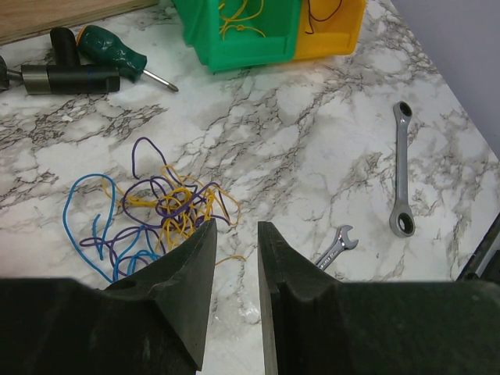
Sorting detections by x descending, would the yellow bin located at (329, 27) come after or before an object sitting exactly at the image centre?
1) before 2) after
1) before

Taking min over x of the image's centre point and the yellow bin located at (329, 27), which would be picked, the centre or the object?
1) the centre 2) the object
1) the centre

